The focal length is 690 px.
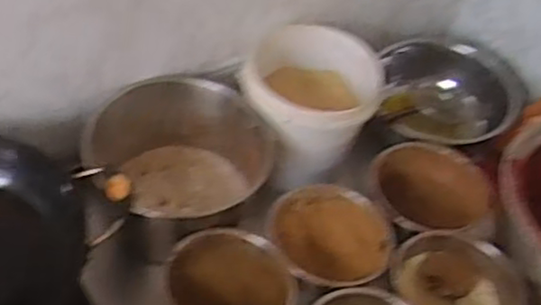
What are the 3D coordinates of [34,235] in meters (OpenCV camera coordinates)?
(-0.269, 0.094, 0.752)

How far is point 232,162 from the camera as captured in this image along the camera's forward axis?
102.5 cm

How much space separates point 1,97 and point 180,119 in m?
0.250

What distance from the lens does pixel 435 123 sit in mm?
1190

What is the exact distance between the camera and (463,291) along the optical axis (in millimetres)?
900

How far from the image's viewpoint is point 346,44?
989mm

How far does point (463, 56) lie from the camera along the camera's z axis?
1.119m

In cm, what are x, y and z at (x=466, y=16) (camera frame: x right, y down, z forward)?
(32.5, -22.5, 123.9)

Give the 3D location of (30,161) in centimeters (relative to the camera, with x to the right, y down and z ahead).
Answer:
(-28.3, 1.0, 78.2)

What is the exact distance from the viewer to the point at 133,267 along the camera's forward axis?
1.014 meters

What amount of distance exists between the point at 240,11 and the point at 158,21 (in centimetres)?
12.3

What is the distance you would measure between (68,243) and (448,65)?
66.6cm

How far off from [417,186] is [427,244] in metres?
0.162

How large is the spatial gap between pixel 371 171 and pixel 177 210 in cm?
27.5

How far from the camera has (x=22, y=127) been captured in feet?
2.747

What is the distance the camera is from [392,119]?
107.0 centimetres

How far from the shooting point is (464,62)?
112.3 centimetres
